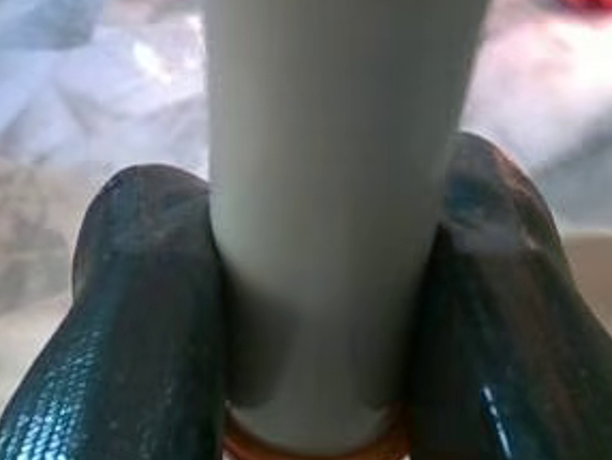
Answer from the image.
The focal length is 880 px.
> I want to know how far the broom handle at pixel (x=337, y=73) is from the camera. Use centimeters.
~6.3 centimeters.
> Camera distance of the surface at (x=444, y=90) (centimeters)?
~6.7 centimeters.
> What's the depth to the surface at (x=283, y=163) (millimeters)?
~68 millimeters.
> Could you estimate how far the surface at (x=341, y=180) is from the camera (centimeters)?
~6.9 centimeters.
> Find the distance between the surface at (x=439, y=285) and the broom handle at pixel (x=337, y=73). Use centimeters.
~2.4 centimeters.
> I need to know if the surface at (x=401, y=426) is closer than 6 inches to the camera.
Yes.
